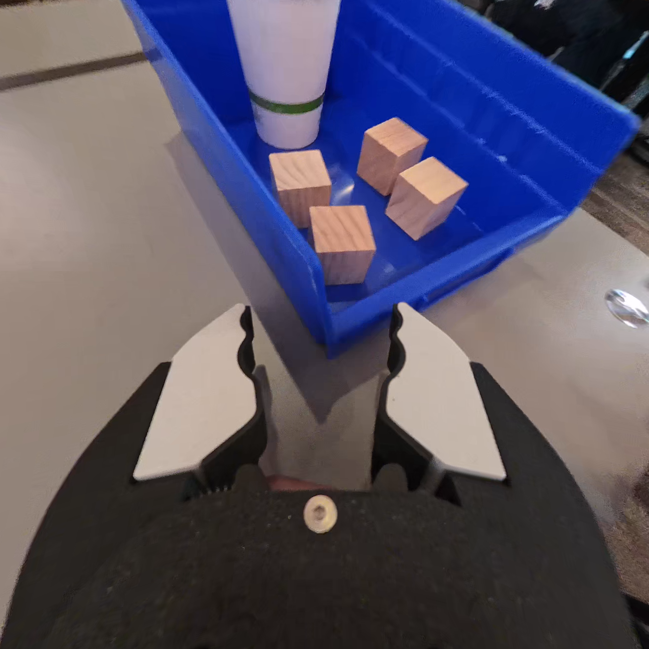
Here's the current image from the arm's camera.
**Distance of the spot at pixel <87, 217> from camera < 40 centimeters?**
yep

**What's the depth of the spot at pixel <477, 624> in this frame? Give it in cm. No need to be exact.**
4 centimeters

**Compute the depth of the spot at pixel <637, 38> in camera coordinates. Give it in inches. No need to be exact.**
43 inches

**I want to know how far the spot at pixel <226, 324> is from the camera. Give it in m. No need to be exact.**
0.11 meters

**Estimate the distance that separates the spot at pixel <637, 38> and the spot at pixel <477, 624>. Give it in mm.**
2018 millimeters

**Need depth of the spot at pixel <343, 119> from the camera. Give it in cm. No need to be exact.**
30 centimeters

